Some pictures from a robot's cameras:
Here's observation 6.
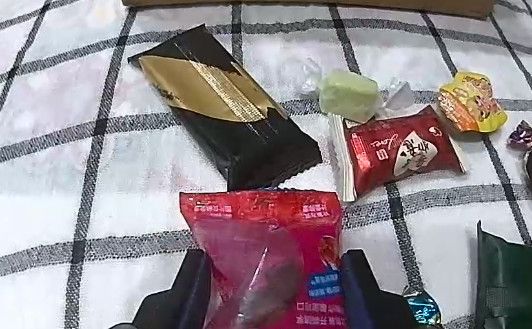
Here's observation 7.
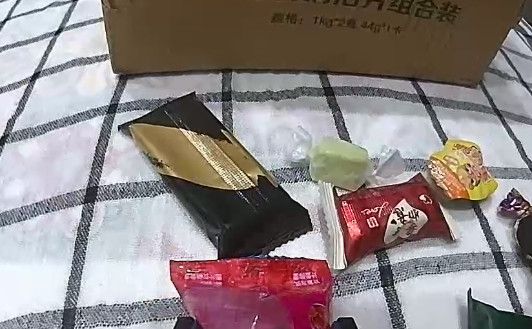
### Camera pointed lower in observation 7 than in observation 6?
No

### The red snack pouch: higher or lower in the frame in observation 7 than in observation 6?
Lower

